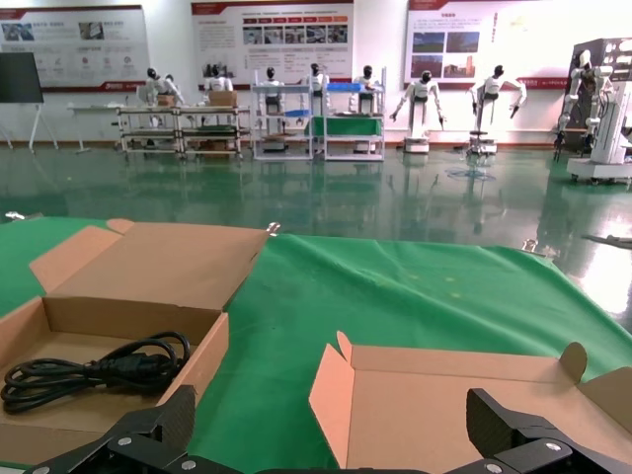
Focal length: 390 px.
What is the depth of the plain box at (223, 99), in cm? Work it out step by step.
Physical size ≈ 38.9 cm
Opposite edges: (208, 99), (236, 99)
Size in pixels = 236 - 208 = 28 px
Depth = focal length · physical size / size in pixels = 390 · 38.9 / 28 = 541.8 cm
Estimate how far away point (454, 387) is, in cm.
41.7
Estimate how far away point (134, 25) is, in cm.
563.0
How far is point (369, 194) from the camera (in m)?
3.94
